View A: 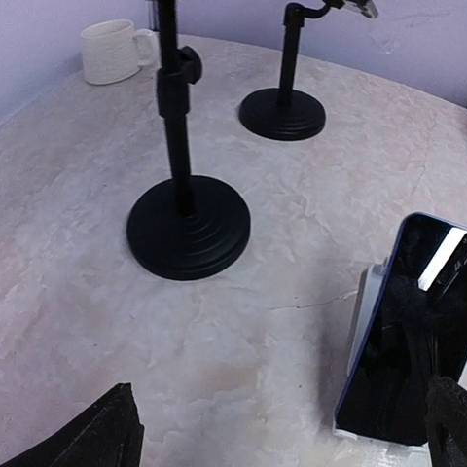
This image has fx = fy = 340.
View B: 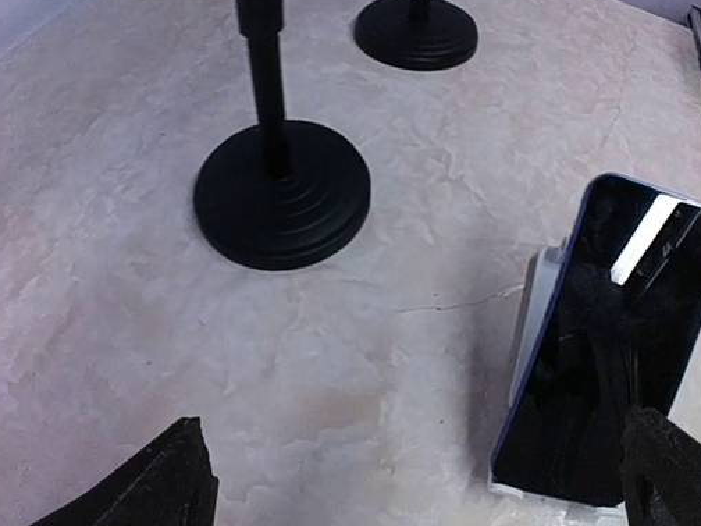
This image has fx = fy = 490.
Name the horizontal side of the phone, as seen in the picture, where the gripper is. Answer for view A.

left

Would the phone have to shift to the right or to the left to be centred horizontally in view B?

left

